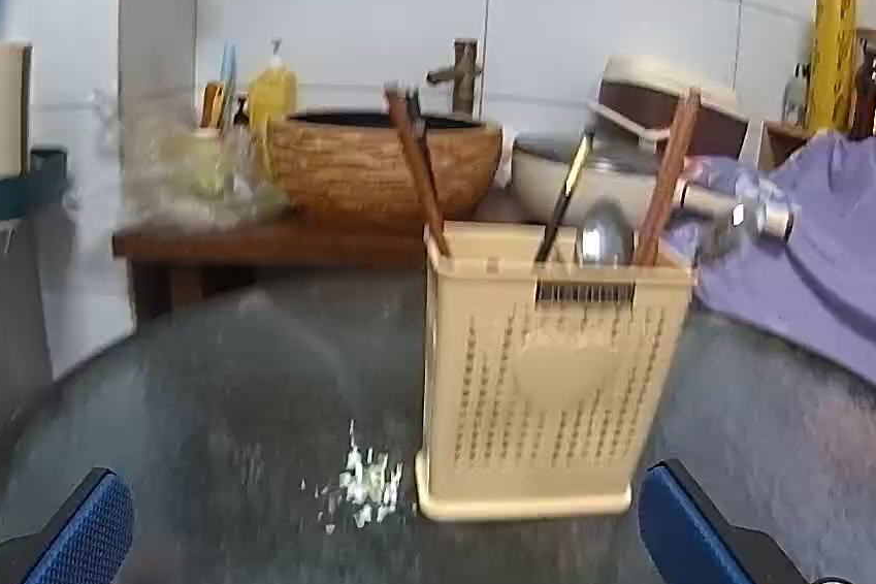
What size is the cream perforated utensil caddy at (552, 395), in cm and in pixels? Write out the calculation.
Real size ≈ 17.0 cm
Edge pixels: (546, 516), (561, 234)
Apparent size = √((561 - 546)² + (516 - 234)²) = 282 px
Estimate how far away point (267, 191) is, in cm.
93.8
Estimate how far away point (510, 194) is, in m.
1.152
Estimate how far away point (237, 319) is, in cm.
60.8
